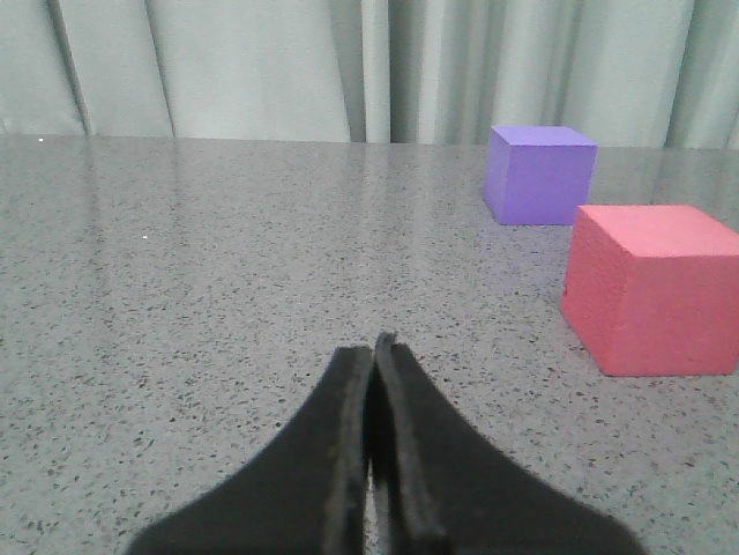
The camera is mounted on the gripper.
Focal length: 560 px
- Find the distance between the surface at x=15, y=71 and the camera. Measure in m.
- Roughly 0.603 metres
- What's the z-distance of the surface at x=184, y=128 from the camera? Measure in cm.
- Roughly 63.6 centimetres
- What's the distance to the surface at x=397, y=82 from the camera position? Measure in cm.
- Roughly 64.3 centimetres
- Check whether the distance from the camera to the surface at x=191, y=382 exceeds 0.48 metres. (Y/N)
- N
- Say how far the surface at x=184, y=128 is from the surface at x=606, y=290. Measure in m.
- Roughly 0.520 metres
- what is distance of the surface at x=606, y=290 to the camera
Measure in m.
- Roughly 0.250 metres
